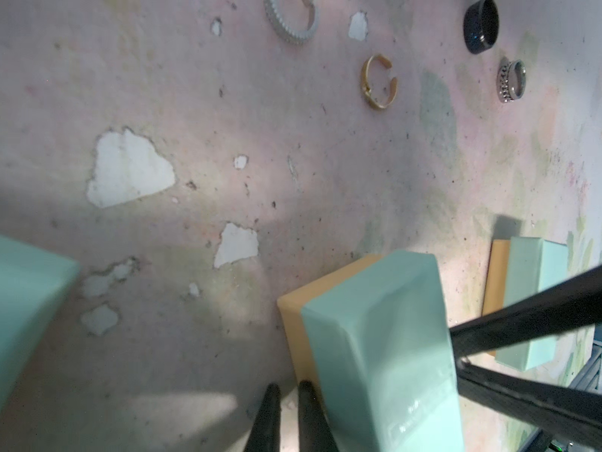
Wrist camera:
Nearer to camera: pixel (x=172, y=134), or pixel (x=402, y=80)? Pixel (x=172, y=134)
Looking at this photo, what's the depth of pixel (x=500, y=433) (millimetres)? ~229 mm
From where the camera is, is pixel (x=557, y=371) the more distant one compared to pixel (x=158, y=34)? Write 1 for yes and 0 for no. 1
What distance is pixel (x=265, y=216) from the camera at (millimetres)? ~86 mm
